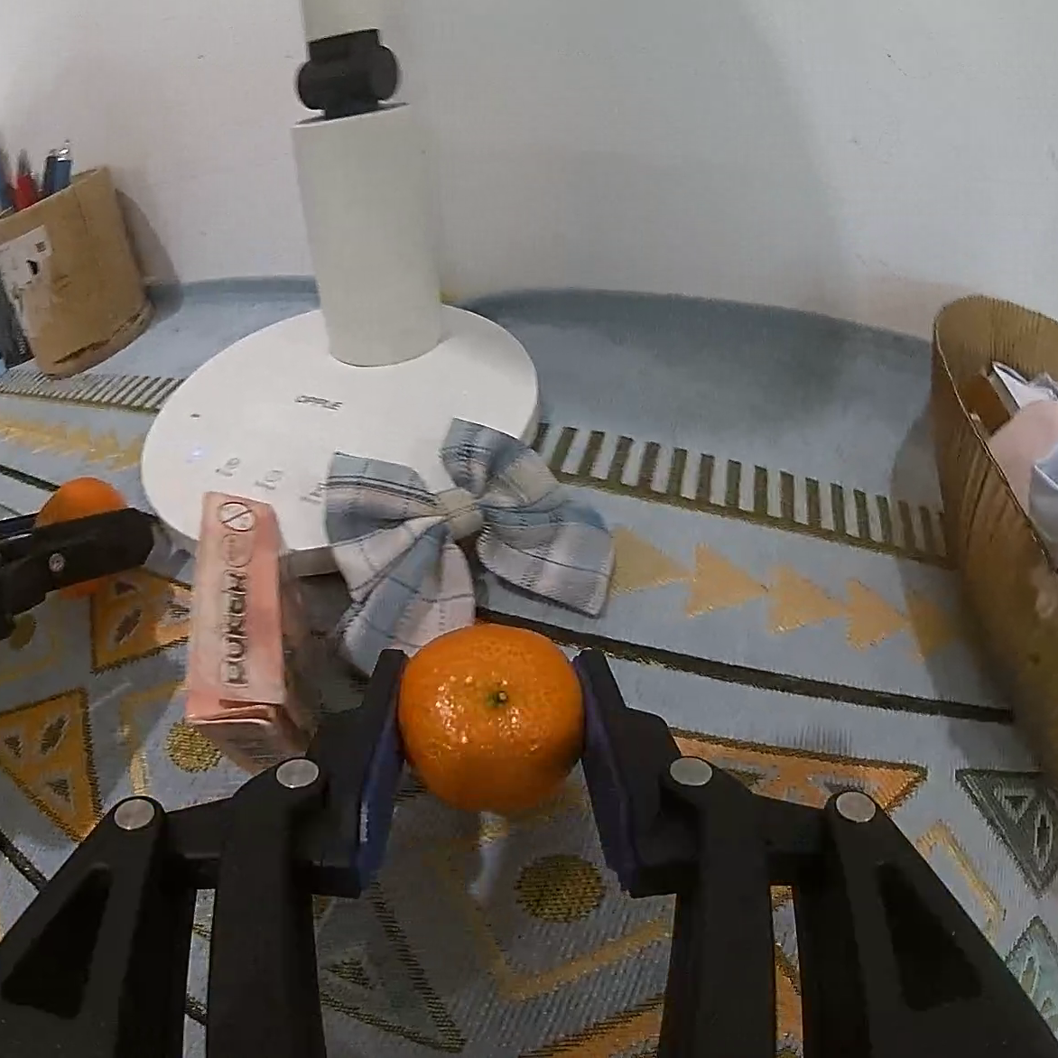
Which of the orange fruit at (491, 705) or the blue-and-white plaid bow at (391, 533) survives longer if the picture is cropped upward from its bottom?
The blue-and-white plaid bow
Dragging both straight at the camera, does the orange fruit at (491, 705) reach it before the blue-and-white plaid bow at (391, 533)?
Yes
